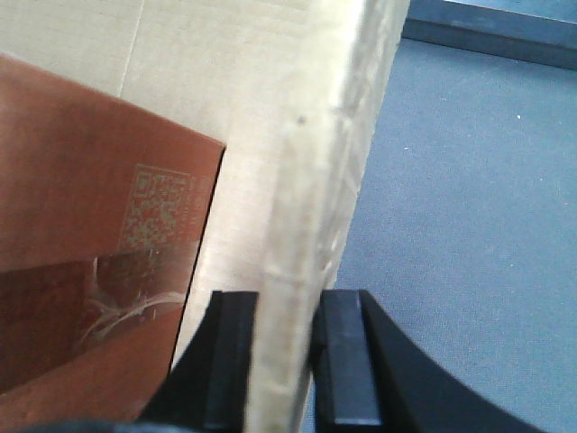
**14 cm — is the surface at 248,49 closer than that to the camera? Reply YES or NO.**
NO

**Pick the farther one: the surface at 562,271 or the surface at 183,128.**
the surface at 562,271

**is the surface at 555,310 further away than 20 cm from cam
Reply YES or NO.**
YES

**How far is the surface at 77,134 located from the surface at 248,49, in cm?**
around 16.1 cm

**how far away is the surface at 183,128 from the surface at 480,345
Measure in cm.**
around 42.9 cm

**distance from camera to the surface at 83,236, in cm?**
around 13.6 cm

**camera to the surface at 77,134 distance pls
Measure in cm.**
around 12.4 cm

